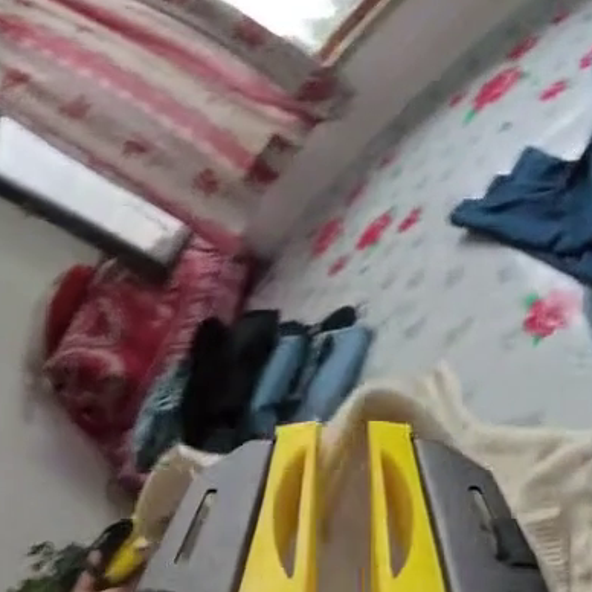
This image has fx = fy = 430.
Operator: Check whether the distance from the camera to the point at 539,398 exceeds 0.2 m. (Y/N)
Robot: Y
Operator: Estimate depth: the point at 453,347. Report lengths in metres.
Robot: 0.64 m
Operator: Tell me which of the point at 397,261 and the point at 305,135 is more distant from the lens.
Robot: the point at 305,135
